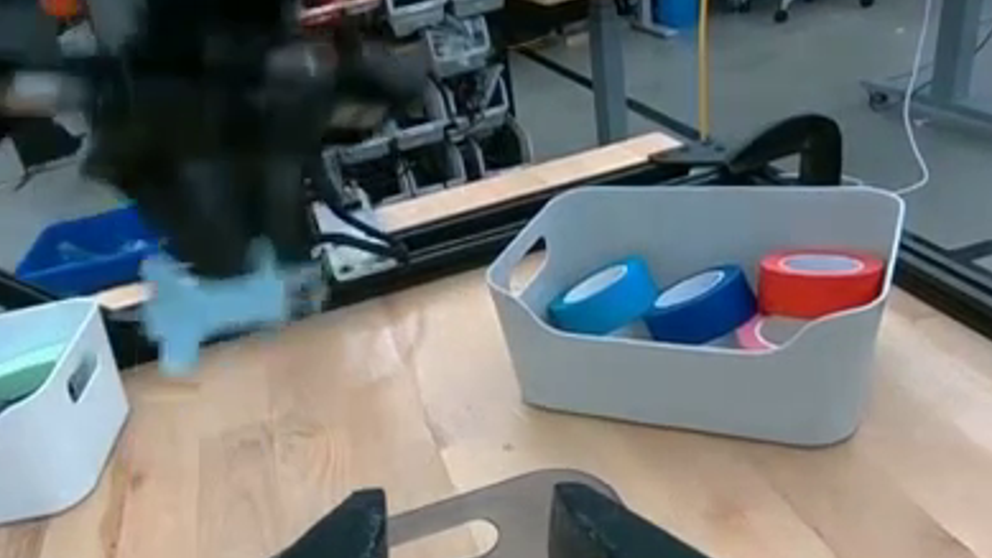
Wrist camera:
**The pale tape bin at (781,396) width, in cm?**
18.1 cm

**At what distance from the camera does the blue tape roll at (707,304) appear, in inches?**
18.1 in

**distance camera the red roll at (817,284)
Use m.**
0.428 m

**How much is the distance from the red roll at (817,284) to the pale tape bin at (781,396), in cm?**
7.9 cm

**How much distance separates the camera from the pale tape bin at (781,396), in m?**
0.389 m

